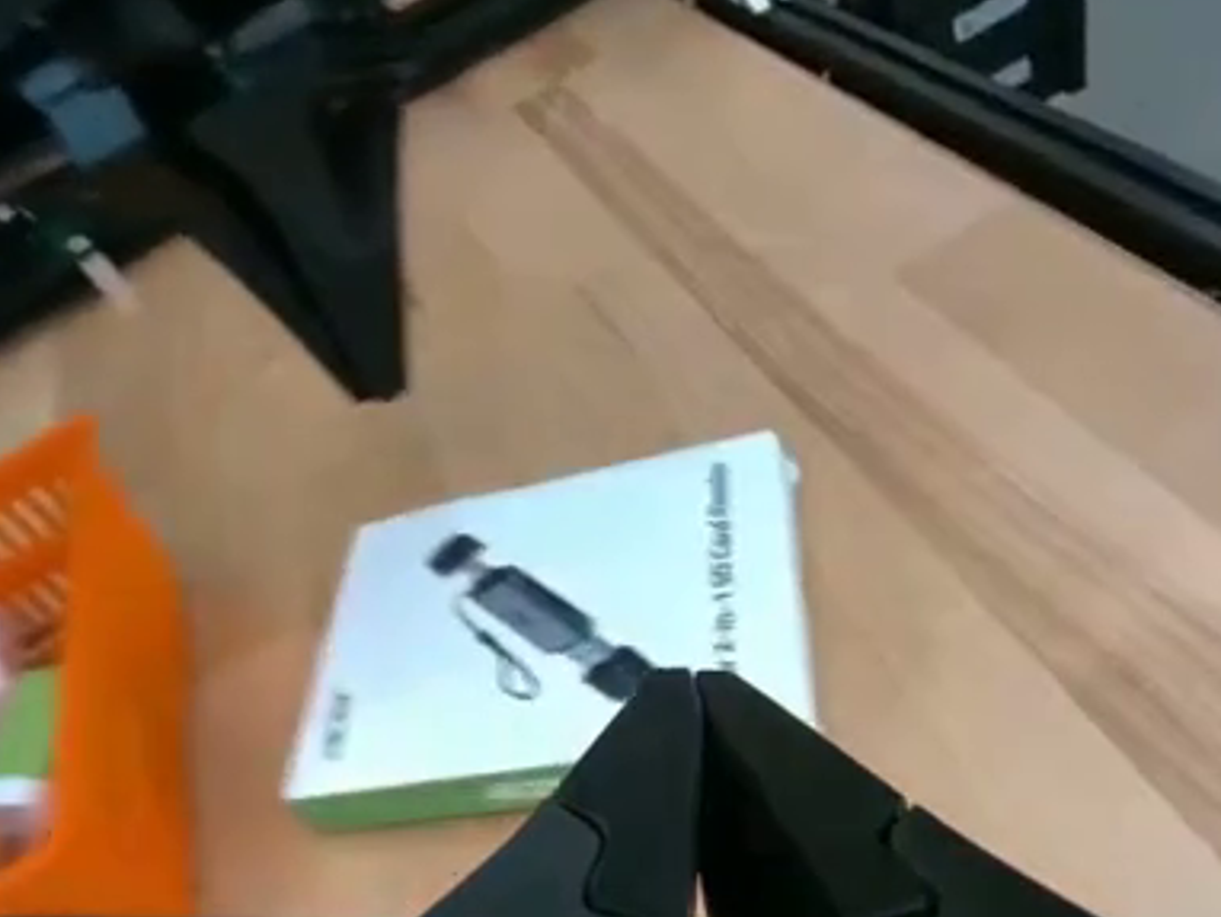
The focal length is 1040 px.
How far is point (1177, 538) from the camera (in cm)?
21.1
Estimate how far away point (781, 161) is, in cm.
35.7
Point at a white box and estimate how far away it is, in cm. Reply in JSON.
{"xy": [583, 576], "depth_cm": 24.2}
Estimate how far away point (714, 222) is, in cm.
34.9
